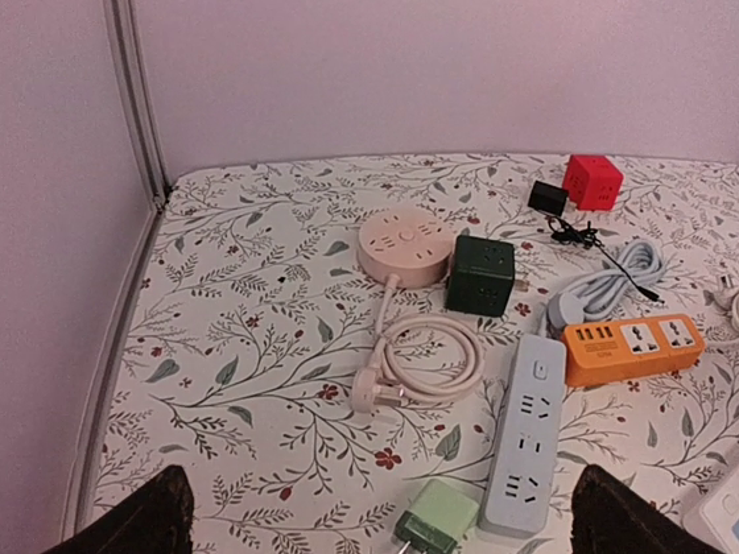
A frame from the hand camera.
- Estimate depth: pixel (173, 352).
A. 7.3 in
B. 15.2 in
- B
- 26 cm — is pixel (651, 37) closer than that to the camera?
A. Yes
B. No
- B
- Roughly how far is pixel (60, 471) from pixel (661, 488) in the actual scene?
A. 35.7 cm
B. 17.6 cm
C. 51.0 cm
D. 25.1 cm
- C
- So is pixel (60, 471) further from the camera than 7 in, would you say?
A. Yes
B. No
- A
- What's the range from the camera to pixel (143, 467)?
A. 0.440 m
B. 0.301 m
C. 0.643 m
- B
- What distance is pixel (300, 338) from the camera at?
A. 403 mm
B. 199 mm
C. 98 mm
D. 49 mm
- A
